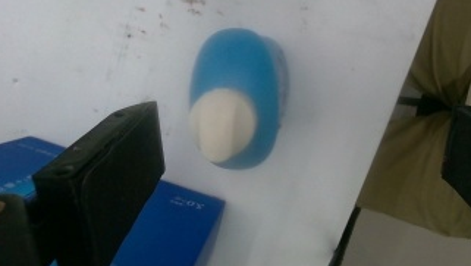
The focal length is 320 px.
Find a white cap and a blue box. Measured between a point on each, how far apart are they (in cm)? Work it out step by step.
White cap: pixel (223, 116), depth: about 14.8 cm
Blue box: pixel (169, 240), depth: about 27.4 cm
Offset across the image: about 13.3 cm
Depth offset = 27.4 - 14.8 = 12.6 cm
Distance = sqrt(offset across the image^2 + depth offset^2) = sqrt(13.3^2 + 12.6^2) = 18.3 cm
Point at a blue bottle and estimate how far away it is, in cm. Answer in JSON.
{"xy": [238, 85], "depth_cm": 16.7}
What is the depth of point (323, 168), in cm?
34.8
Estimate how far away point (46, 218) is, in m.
0.061
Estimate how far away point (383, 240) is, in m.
1.064
